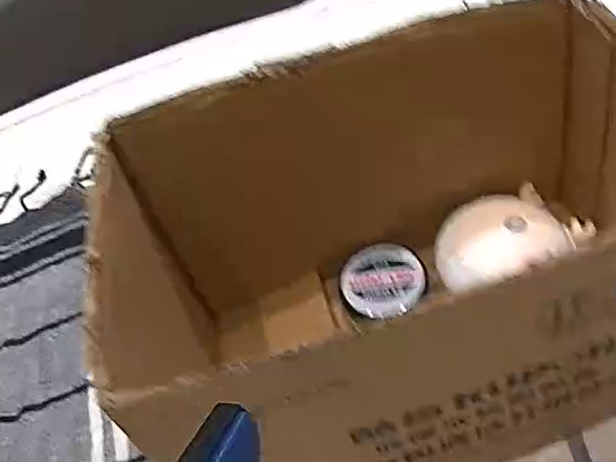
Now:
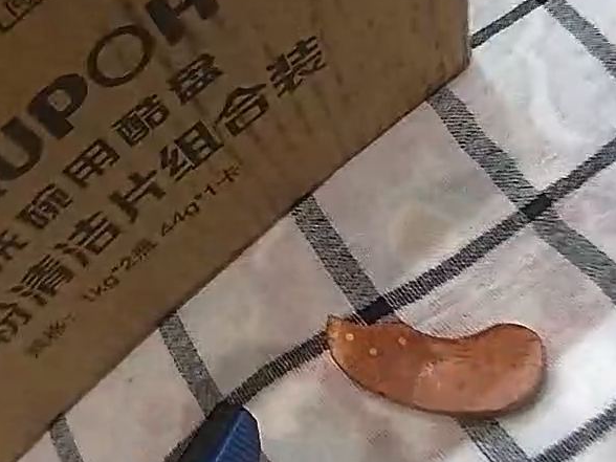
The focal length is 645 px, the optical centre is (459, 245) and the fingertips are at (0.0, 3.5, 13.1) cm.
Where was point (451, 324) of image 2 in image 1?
out of view
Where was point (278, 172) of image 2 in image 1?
[566, 416]
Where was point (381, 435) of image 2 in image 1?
out of view
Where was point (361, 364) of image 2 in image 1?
out of view
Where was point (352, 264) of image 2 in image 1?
out of view
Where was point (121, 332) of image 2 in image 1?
out of view
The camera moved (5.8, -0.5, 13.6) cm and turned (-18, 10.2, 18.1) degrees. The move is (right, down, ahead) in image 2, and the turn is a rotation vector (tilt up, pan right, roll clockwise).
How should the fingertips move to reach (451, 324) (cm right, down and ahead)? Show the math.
In image 1: out of view, so can't triangulate
Depth by eye ≈ 16.9 cm
Right of the camera = (x − centre x) × depth ÷ focal length = (451 − 459) × 16.9 ÷ 645 = -0.2 cm
Down from the camera = (y − centre y) × depth ÷ focal length = (324 − 245) × 16.9 ÷ 645 = 2.1 cm
Offset = (right, down, depth) − fingertips = (-0.2, 2.1, 16.9) − (0.0, 3.5, 13.1) = (-0.2, -1.4, 3.8) cm
Between the fingers? no
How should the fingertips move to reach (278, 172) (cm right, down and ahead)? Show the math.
In image 1: (566, 416)
Lens distortion: too large to triangulate
Depth by eye ≈ 16.5 cm
Right of the camera ≈ -4.8 cm
Down from the camera ≈ -1.9 cm
Offset = (right, down, depth) − fingertips = (-4.8, -1.9, 16.5) − (0.0, 3.5, 13.1) = (-4.8, -5.4, 3.4) cm
Between the fingers? no
